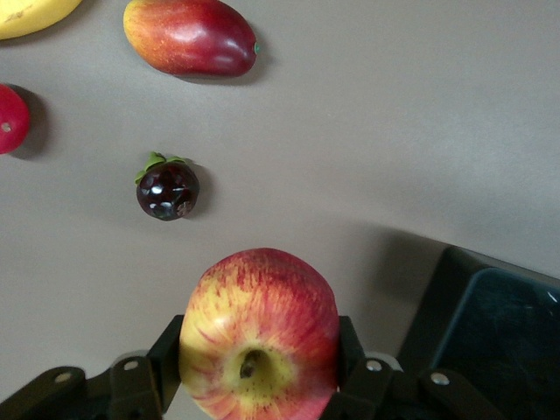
What distance is there between the spot at pixel (443,21) and the apple at pixel (261,336)? Report lengths in inches. Answer in JSON. -> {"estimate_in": 13.1}
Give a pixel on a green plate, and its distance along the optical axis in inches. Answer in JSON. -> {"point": null, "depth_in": null}
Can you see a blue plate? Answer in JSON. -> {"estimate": false}
Find a small dark fruit and give the pixel. Answer in JSON. -> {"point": [167, 189]}
